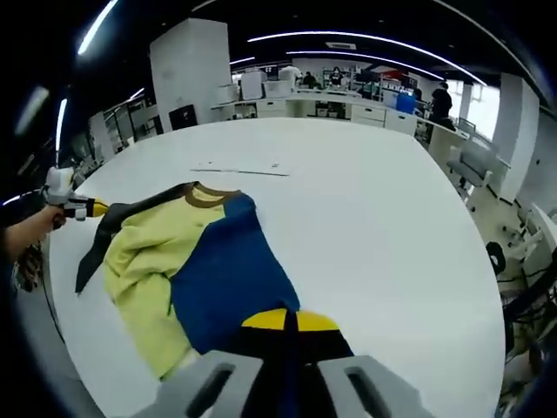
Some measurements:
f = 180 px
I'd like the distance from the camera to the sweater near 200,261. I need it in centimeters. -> 20.0 centimeters
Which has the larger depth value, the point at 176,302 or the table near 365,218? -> The table near 365,218
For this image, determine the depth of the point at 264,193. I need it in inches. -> 13.3 inches
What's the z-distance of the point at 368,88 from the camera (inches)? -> 152.3 inches
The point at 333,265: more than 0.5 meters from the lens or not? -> No
